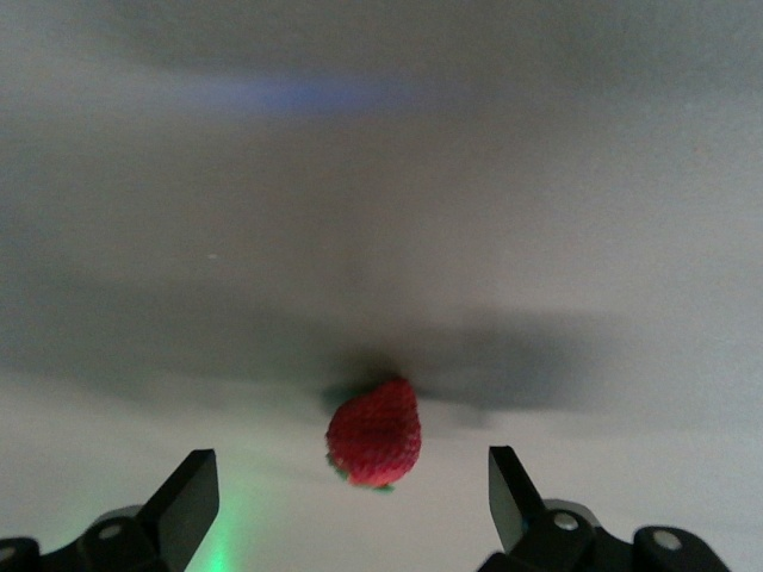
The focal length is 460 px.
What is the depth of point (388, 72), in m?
0.095
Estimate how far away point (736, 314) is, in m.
0.125
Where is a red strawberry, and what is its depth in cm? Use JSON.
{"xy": [374, 429], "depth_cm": 15.1}
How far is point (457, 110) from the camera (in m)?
0.099
